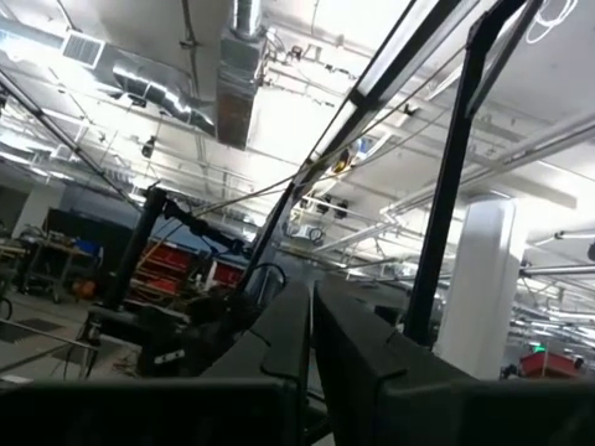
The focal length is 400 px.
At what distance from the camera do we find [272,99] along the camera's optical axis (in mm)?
3852

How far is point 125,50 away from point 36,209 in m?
2.684

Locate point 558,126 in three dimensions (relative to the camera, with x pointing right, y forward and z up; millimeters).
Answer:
(1961, 3119, 723)

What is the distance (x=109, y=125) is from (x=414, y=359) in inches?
227.04

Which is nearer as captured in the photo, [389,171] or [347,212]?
[389,171]

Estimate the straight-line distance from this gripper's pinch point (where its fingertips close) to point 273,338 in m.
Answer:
0.040

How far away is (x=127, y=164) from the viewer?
18.445 ft

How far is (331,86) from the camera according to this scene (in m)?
3.510

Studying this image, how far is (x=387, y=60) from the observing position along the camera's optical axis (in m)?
2.120

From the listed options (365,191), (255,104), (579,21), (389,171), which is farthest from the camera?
(365,191)

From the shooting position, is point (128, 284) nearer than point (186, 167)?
Yes

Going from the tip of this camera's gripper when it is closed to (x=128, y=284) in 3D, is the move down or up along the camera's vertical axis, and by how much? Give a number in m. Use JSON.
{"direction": "down", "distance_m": 0.164}

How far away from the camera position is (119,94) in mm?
4046

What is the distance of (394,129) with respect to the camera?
376.9cm

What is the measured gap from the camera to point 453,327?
4201 mm

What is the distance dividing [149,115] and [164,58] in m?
1.115

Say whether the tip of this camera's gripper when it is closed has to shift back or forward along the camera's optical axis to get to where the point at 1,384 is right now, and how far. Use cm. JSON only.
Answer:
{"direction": "forward", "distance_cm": 59.1}

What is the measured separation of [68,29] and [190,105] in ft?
4.163

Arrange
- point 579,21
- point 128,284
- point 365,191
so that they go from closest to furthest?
point 128,284 → point 579,21 → point 365,191

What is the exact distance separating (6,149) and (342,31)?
4.654 m

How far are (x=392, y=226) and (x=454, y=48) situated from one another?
2.983 metres

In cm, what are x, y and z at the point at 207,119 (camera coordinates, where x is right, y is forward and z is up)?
(-93.6, 412.5, 107.2)

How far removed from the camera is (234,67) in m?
3.148

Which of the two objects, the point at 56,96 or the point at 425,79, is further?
the point at 56,96

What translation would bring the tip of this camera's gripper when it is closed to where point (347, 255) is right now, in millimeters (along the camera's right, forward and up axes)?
(708, 5715, -453)

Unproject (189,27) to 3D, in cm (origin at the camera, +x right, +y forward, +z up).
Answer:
(-87.3, 317.8, 156.8)

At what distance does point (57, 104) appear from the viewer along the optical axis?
478.9 cm
